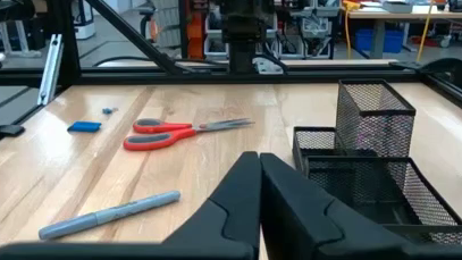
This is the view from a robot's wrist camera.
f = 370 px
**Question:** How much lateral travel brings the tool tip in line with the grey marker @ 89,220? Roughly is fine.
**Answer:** left 5 inches

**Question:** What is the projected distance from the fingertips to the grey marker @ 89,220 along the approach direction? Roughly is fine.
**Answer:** 8 inches

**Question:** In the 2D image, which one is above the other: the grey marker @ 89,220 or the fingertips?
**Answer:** the fingertips

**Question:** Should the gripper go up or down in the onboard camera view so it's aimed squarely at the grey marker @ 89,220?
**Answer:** down

